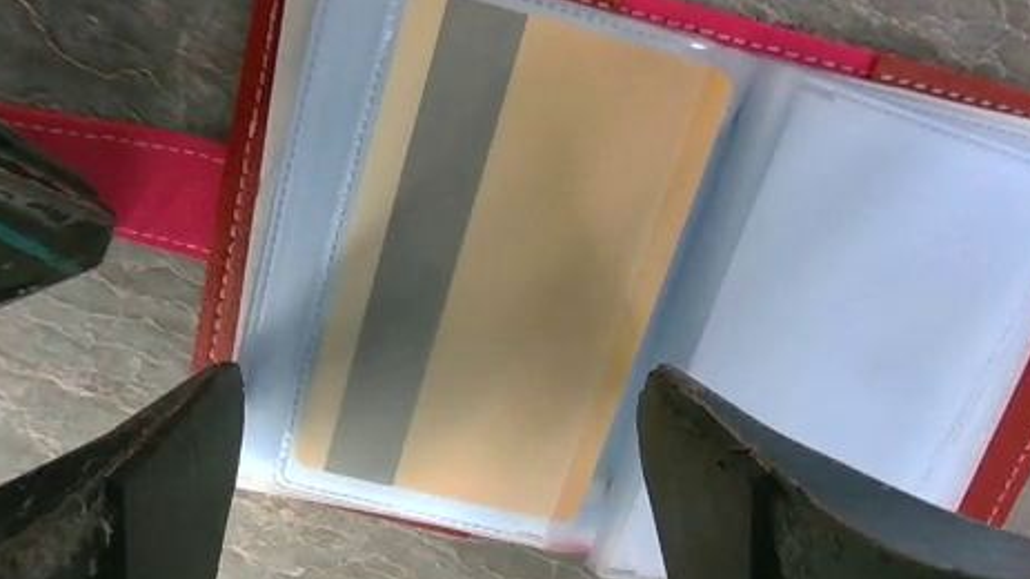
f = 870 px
the beige credit card long side: 3 inches.
width (the beige credit card): 2 inches.
the beige credit card observed depth: 6 inches.
